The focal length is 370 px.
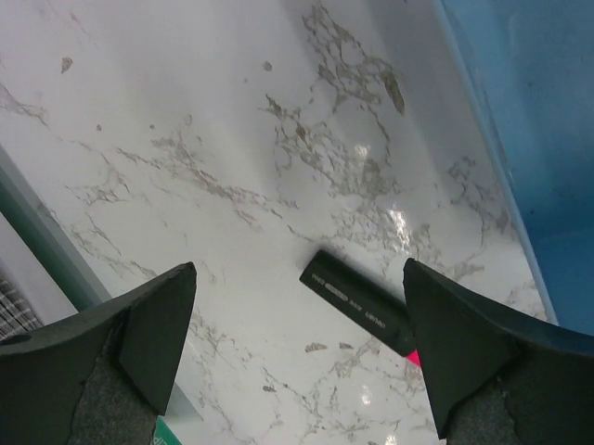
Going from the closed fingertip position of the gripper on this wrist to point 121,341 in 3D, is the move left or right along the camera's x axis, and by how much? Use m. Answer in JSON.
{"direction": "left", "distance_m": 0.043}

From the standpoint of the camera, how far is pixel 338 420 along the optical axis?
0.260m

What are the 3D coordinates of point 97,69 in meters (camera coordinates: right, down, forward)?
(-0.116, -0.088, 0.204)

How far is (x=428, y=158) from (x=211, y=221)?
129 millimetres

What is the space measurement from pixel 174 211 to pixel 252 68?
0.336ft

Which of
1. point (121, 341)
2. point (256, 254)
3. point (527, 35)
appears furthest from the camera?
point (256, 254)

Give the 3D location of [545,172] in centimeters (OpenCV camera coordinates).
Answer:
(10.4, -2.2, 15.4)

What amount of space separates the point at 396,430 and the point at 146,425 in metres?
0.199

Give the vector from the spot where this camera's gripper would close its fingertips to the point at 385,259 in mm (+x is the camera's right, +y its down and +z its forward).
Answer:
(47, 0, 47)

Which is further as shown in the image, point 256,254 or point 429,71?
point 256,254

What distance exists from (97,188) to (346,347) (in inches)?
7.61

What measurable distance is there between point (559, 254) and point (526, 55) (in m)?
0.085

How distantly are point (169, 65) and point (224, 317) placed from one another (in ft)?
0.532

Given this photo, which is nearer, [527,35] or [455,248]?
[527,35]

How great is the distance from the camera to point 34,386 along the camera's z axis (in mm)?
61

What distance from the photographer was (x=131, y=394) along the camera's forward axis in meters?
0.094

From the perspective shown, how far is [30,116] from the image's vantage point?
0.766 feet

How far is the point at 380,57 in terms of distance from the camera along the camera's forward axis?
0.518 ft

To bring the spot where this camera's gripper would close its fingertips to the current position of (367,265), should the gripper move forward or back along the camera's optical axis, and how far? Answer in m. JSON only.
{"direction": "forward", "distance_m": 0.053}

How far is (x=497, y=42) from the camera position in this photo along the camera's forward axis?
141 millimetres

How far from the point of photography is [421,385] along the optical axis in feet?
0.736

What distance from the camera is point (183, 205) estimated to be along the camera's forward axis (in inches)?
8.84

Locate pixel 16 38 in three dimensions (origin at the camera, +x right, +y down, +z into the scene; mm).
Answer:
(-168, -109, 212)

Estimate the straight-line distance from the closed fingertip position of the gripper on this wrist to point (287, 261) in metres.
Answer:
0.068

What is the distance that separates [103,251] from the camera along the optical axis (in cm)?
26.4

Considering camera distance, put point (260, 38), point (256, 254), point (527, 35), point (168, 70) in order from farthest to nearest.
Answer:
1. point (256, 254)
2. point (168, 70)
3. point (260, 38)
4. point (527, 35)

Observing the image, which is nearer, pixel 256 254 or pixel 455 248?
pixel 455 248
